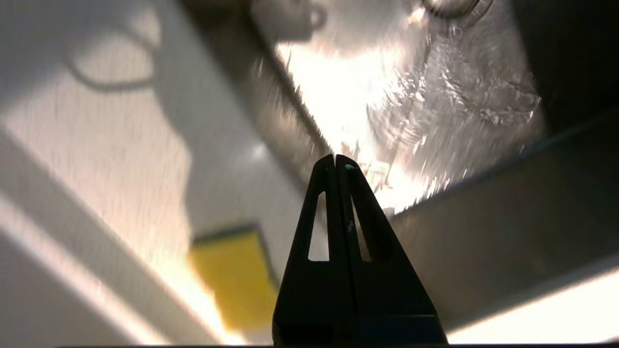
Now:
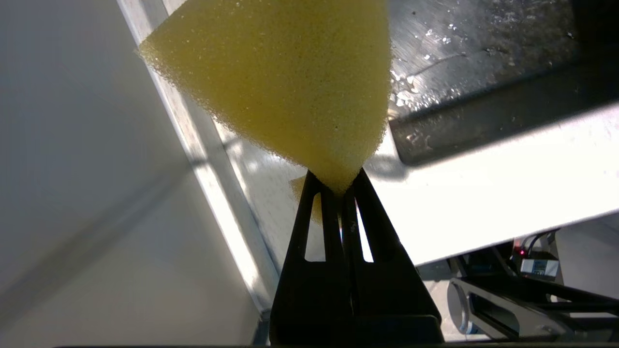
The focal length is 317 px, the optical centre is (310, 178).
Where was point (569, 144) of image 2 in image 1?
[548, 312]
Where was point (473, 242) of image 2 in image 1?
out of view
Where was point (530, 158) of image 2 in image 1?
[515, 326]
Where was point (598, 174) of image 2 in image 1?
[574, 326]
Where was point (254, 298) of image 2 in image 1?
out of view
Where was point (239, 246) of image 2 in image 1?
out of view
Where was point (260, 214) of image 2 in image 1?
out of view
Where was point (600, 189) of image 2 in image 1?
[576, 336]
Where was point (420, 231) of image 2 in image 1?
out of view
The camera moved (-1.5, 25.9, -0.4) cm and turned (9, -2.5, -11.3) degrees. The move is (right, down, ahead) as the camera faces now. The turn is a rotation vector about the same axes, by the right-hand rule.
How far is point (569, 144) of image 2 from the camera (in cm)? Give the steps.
In image 1: (548, 312)
Lens distortion: small
Without the rotation = (548, 312) rotated by (-9, 2.5, 11.3) degrees = (555, 435)
Parallax in y = 435 - 144 = 291 px
Pixels from centre = 435 - 178 = 257 px
Depth = (focal length * move down - pixels from centre * move ahead) / parallax = (317 * 25.9 - 257 * (-0.4)) / 291 = (8210.3 - (-102.8)) / 291 = 8313.1 / 291 = 28.6 cm
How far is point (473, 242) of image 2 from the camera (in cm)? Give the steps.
In image 1: out of view, so can't triangulate
Estimated depth: about 31.2 cm
